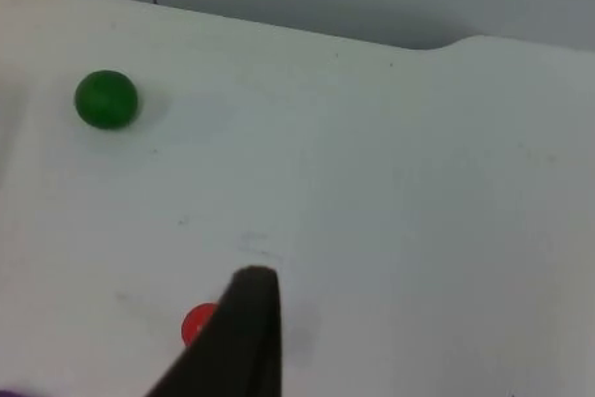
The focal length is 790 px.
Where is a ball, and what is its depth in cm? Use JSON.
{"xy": [106, 98], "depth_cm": 57.7}
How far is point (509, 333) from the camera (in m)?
0.502
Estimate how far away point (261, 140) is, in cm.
59.6
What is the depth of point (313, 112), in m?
0.612
